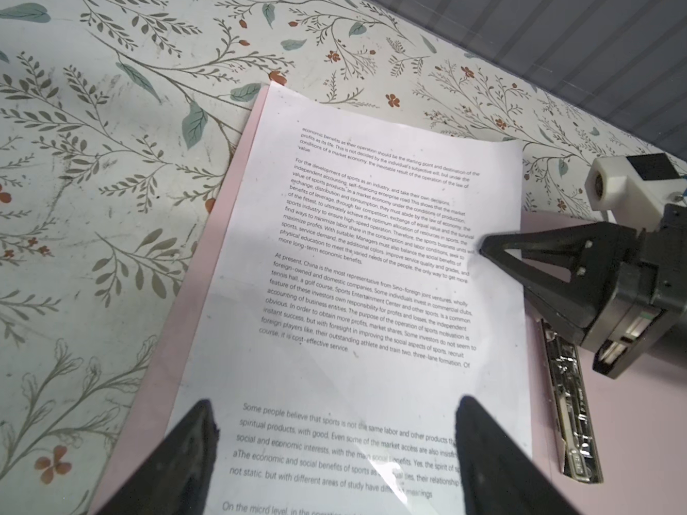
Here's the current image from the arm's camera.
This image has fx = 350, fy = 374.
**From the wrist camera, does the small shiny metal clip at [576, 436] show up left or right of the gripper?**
Right

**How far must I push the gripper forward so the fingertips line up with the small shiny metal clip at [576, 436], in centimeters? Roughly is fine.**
9 centimeters

